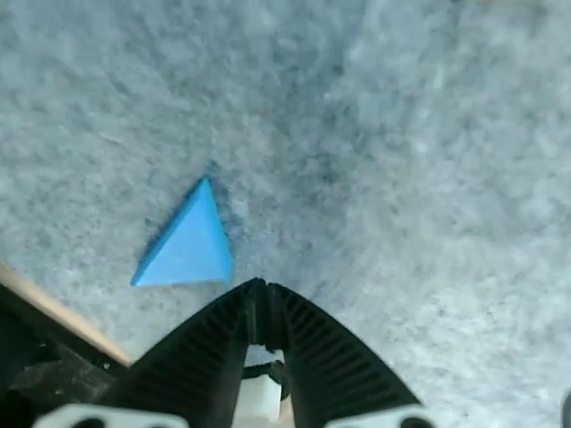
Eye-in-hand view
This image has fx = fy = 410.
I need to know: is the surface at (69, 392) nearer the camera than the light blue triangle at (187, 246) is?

No.

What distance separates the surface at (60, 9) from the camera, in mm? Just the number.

105

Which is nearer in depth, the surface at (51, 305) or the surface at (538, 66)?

surface at (538, 66)

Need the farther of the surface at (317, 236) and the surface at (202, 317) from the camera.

surface at (317, 236)

